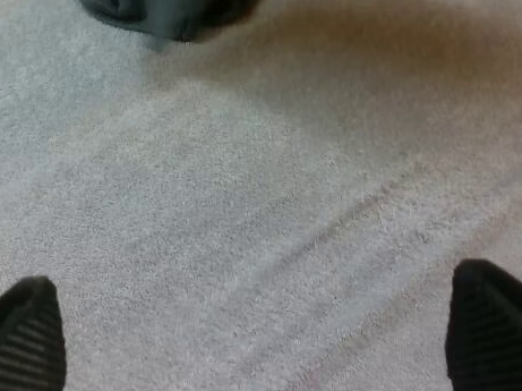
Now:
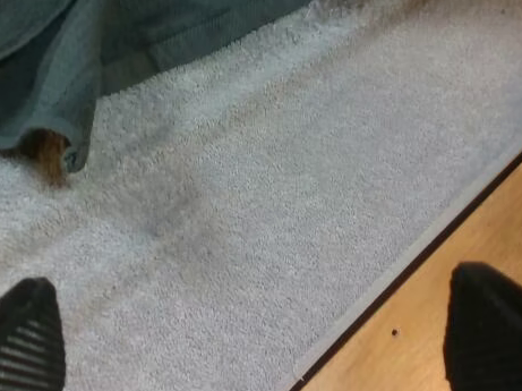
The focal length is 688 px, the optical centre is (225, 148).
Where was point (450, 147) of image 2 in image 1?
out of view
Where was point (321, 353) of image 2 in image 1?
out of view
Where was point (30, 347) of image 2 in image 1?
on the gripper
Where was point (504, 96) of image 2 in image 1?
out of view
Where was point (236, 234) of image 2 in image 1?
out of view
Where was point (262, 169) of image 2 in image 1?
[412, 377]
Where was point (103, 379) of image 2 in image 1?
out of view
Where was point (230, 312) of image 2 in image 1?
out of view
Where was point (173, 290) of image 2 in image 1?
out of view
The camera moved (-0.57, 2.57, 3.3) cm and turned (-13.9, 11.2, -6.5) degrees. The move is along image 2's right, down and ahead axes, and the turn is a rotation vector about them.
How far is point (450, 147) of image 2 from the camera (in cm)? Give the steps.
In image 1: out of view, so can't triangulate
Estimated depth ~ 46.4 cm
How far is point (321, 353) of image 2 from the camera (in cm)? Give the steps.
In image 1: out of view, so can't triangulate
Estimated depth ~ 37.6 cm
